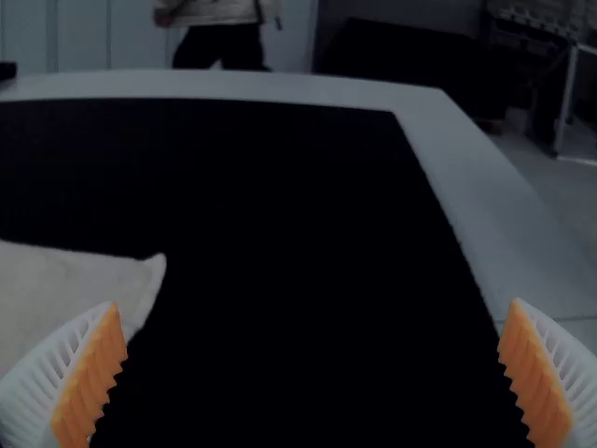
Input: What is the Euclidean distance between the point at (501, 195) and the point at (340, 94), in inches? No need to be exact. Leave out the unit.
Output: 17
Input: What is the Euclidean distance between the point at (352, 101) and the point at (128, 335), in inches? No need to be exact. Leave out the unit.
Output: 28
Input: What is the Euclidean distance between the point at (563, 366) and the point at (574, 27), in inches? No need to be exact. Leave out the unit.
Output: 175
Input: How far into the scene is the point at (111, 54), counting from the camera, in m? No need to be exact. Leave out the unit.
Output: 3.31
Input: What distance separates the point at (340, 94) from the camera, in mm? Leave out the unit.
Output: 990
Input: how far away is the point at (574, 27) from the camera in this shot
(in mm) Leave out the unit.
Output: 3484
